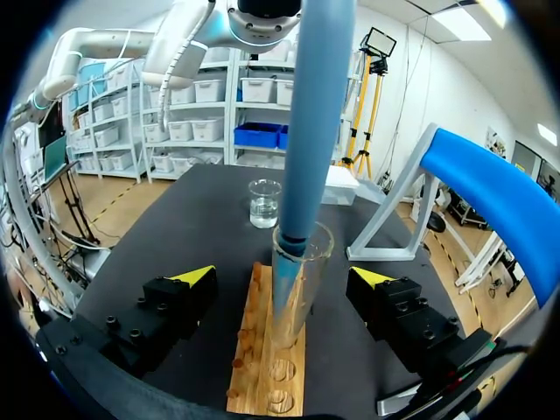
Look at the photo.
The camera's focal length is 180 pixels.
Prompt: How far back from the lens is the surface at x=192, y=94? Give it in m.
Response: Approximately 1.532 metres.

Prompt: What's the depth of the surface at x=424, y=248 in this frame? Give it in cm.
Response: Approximately 144.4 centimetres.

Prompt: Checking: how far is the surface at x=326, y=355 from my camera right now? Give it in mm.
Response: Approximately 171 millimetres.

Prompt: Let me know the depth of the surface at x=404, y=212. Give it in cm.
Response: Approximately 204.8 centimetres.

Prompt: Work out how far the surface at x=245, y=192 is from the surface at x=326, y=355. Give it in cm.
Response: Approximately 42.4 centimetres.

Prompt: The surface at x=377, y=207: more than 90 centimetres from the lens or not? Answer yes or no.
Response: No.

